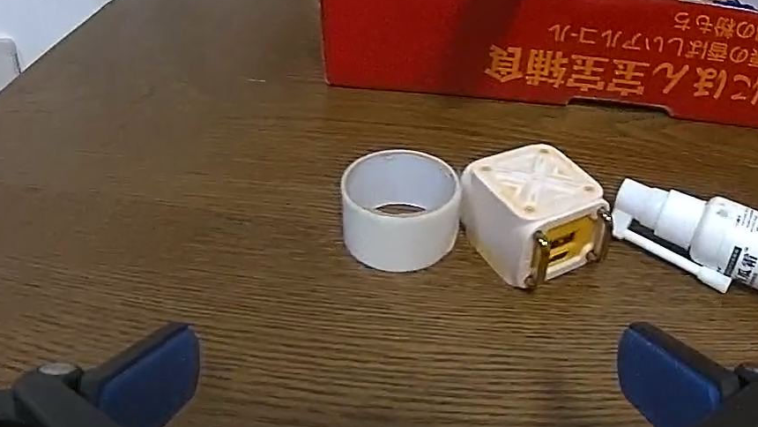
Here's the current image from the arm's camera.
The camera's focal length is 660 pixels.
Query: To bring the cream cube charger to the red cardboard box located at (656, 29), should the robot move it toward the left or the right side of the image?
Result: right
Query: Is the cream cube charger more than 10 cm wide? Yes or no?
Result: no
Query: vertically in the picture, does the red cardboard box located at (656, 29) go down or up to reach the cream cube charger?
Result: down
